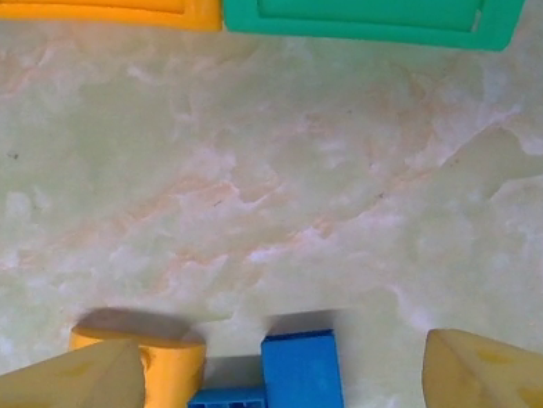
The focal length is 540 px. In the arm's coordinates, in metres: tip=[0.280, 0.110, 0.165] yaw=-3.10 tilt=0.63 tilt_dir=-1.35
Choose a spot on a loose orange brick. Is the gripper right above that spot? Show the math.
Loose orange brick: at (165, 371)
Going straight down, the gripper lands at: (324, 292)
Offset right in the picture ≈ -0.067 m
Offset up in the picture ≈ -0.030 m
Picture right, in the arm's axes = (cos(yaw), sin(yaw)) = (cos(-3.10), sin(-3.10)) = (-0.999, -0.042)
Picture up, in the arm's axes = (-sin(yaw), cos(yaw)) = (0.042, -0.999)
Move = offset right × picture right + offset up × picture up = -0.067 × (-0.999, -0.042) + (-0.030) × (0.042, -0.999) = (0.066, 0.033) m
New position = tip + move = (0.280, 0.110) + (0.066, 0.033) = (0.346, 0.143) m
Length of the move = √(0.066² + 0.033²) = 0.074 m
Lined up (within 0.02 m)? 0.074 ≥ 0.02, so no
